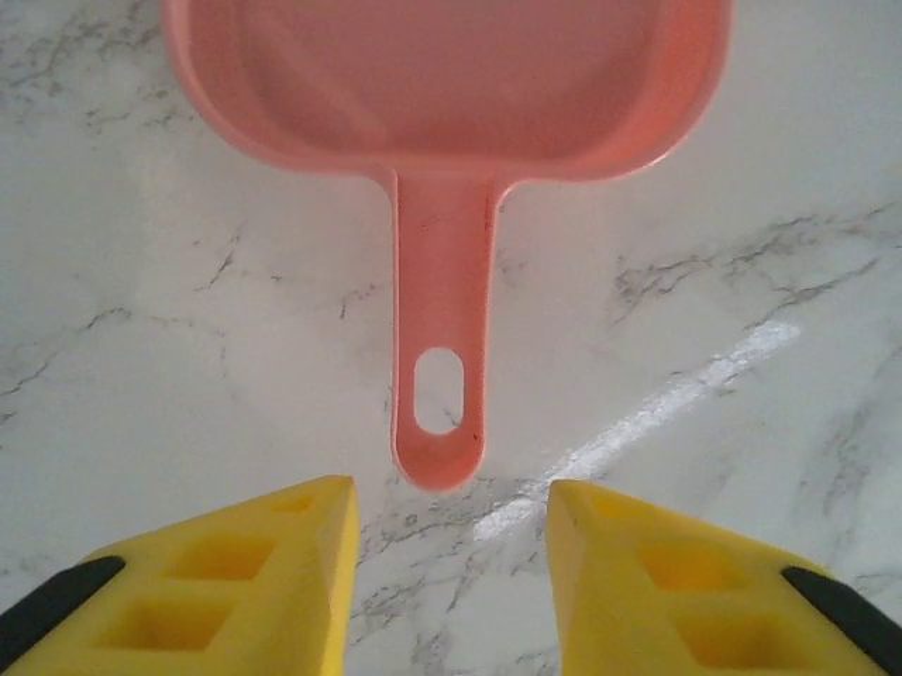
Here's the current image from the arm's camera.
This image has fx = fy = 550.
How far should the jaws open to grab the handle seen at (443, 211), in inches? I'd estimate 0.9 in.
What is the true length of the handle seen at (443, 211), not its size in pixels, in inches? Approximately 3.1 in.
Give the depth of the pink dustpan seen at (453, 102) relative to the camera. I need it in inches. That's 6.4 in.
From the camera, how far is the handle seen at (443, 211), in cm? The depth is 13.7 cm.
